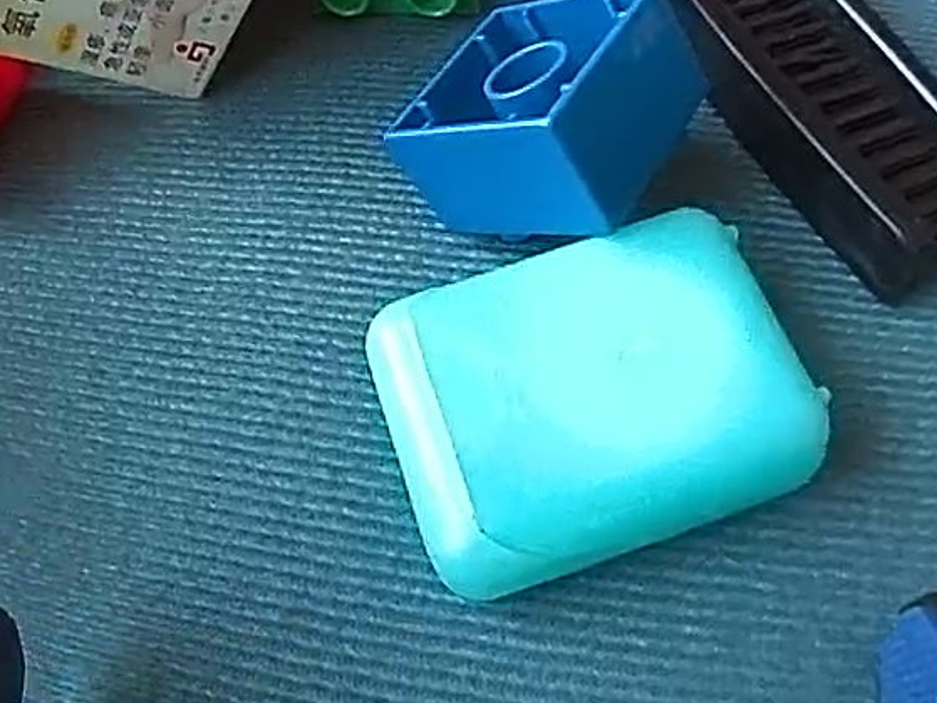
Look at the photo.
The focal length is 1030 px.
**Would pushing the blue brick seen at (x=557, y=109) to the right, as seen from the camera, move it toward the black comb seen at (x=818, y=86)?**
yes

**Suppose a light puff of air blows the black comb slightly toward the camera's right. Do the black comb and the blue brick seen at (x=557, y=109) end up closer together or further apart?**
further apart

